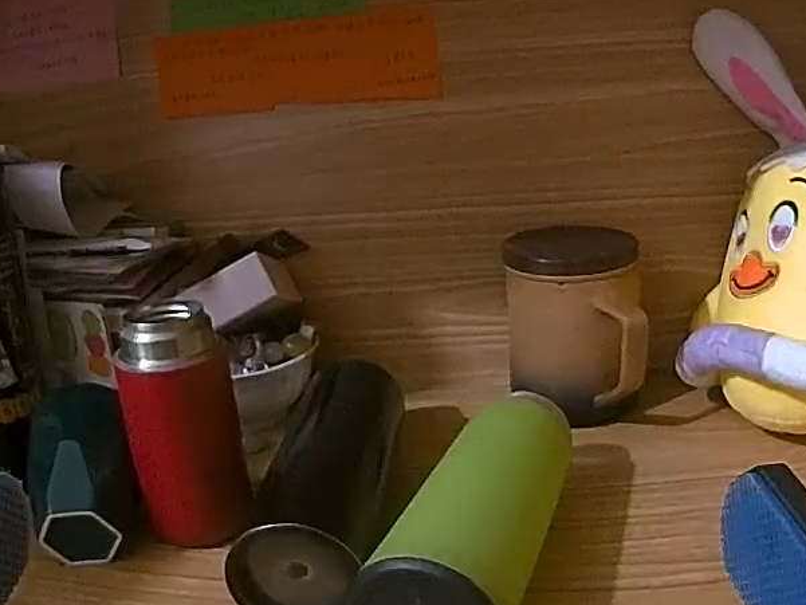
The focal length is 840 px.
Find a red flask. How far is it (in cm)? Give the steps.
Location: (183, 425)
Opposite edges: (128, 435), (238, 416)
Apparent size = √((238 - 128)² + (435 - 416)²) = 112 px
Real size ≈ 5.9 cm
Depth = focal length × real size / apparent size = 840 × 5.9 / 112 = 44.2 cm
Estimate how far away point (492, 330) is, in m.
0.613
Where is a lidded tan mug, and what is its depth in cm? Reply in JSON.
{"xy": [576, 325], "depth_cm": 50.3}
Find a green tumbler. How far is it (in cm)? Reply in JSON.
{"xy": [468, 546], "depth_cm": 31.3}
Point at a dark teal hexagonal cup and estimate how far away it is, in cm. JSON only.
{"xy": [82, 486], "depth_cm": 40.6}
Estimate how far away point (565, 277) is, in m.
0.500
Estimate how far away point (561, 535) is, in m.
0.412
